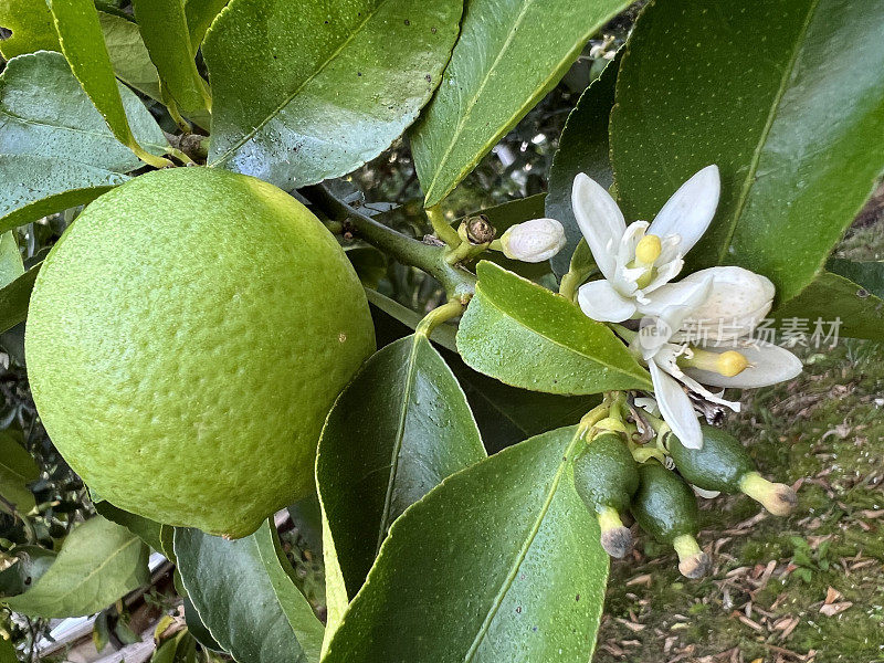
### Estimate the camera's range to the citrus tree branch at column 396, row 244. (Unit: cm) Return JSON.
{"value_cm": 23.5}

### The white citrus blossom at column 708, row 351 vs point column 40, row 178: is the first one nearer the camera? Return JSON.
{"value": true}

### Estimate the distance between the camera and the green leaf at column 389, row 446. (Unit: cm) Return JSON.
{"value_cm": 21.2}

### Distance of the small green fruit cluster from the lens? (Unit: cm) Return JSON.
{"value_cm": 17.8}

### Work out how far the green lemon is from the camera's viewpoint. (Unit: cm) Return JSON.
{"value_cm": 18.4}

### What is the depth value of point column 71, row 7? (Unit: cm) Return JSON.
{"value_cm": 18.6}

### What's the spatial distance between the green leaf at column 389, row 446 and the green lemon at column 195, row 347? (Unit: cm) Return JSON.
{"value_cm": 5.0}

